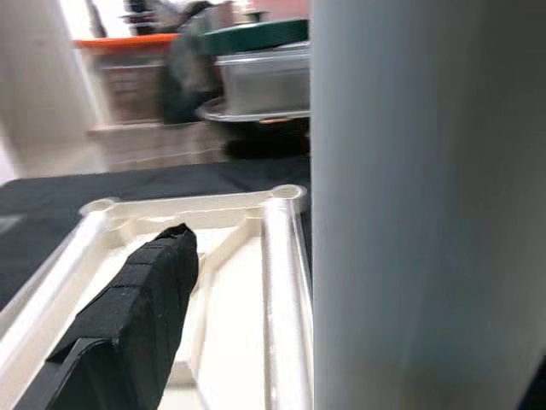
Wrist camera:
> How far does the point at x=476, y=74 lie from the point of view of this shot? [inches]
1.6 inches
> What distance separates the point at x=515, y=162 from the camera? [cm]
4.1 centimeters
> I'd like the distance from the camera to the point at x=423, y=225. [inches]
1.8 inches
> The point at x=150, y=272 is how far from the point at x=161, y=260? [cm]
0.6 centimeters
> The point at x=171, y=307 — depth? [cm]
8.1 centimeters
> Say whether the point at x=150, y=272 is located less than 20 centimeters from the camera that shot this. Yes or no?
yes
